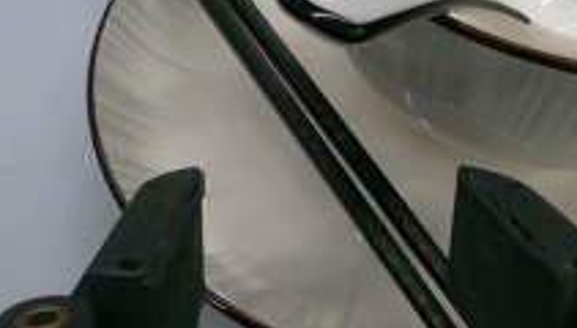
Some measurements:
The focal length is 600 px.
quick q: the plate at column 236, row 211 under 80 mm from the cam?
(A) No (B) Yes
A
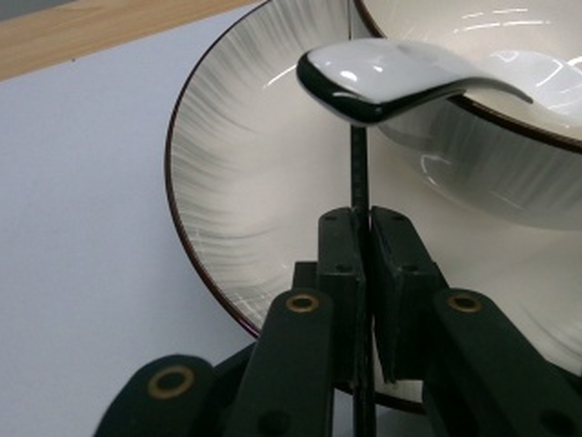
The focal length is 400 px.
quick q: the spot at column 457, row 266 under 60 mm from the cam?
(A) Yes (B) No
B
